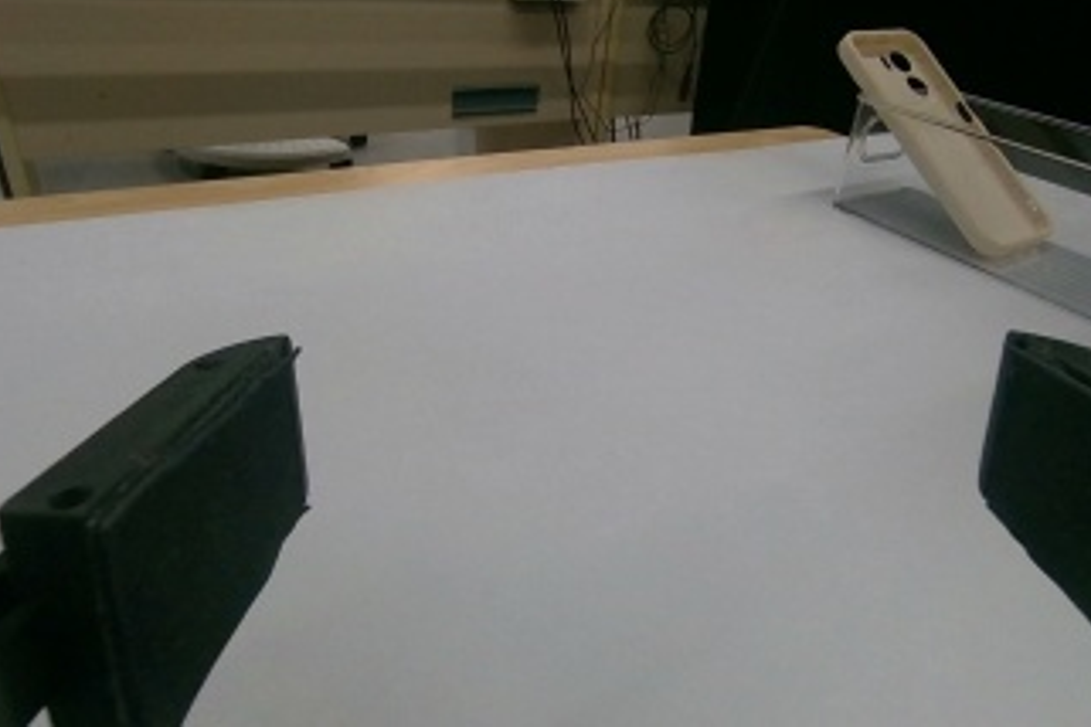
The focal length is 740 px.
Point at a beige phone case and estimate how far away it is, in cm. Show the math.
Position in the image: (966, 174)
Endpoints: (868, 32), (1024, 251)
Span in the image = sqrt((1024 - 868)^2 + (251 - 32)^2) = 269 px
Real span: about 17.3 cm
Depth = focal length * real span / span in the image = 740 * 17.3 / 269 = 47.6 cm
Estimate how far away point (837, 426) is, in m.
0.273
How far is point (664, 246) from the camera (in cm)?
40.6
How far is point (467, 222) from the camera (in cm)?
40.7
